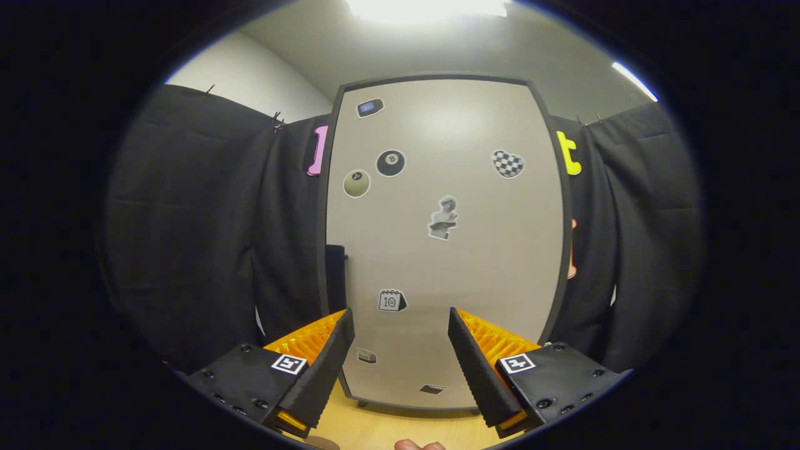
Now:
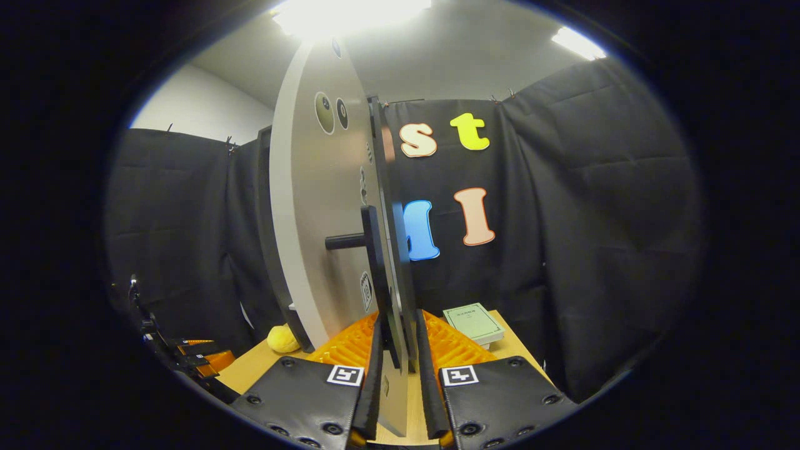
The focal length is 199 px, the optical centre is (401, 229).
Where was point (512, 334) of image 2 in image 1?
hidden
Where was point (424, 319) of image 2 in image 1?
moved
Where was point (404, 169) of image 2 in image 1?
hidden
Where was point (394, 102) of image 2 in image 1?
hidden
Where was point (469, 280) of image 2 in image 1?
hidden
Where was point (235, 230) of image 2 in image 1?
[267, 223]
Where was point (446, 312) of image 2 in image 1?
hidden
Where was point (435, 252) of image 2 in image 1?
hidden
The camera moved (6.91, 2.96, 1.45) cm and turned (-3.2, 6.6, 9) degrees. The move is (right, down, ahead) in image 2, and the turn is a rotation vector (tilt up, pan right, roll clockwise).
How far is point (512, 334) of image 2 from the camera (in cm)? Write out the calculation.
Same point in image 1: hidden, so can't triangulate
Depth by eye ≈ 59.7 cm
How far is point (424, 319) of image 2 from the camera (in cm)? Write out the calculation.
Same point in image 1: it moved, so can't triangulate
Depth by eye ≈ 12.3 cm
